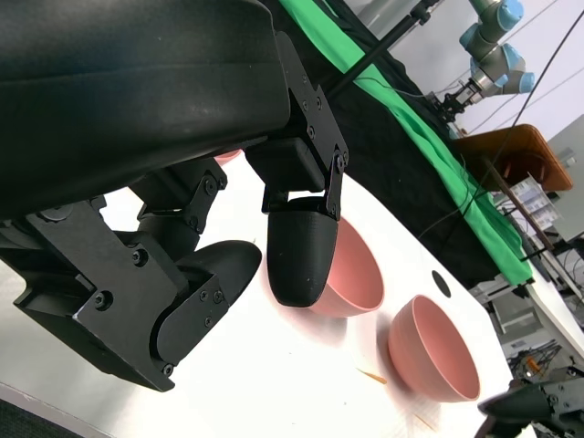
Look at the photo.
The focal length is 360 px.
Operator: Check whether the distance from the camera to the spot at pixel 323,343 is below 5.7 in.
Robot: No
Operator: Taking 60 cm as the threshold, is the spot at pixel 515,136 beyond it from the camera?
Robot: Yes
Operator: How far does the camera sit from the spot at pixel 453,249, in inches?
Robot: 40.2 in
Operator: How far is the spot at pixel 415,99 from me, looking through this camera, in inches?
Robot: 47.1 in
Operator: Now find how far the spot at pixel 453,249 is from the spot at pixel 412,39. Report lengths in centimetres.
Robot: 141.1 cm
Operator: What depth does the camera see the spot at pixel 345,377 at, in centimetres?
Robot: 33.1 cm
